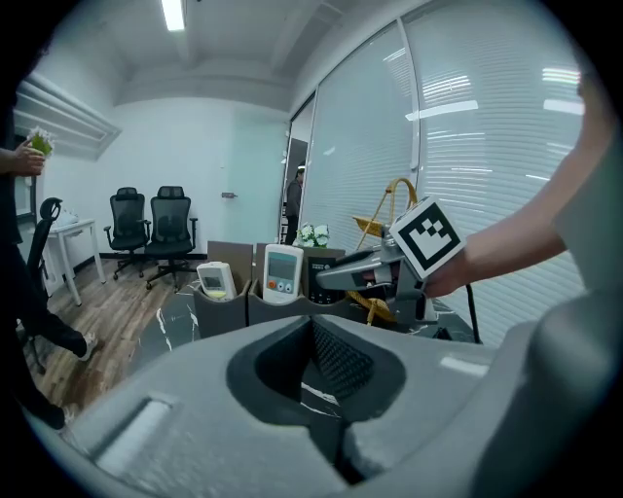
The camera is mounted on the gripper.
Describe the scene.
A fisheye view shows an office-like room with white walls, a wood-look floor and a large glass partition with blinds. In front, remote controls sit in a brown holder on a dark table, and an arm from the right holds a gripper with a black-and-white marker. Office chairs stand at the back, and a person on the left holds flowers.
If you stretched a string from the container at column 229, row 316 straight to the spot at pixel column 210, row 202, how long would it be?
218.8 centimetres
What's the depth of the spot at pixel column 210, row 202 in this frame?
180.2 centimetres
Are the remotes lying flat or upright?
The remotes are standing upright in the holder.
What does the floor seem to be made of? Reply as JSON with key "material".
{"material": "wood or wood-look planks"}
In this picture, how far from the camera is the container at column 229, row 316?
19.3 centimetres
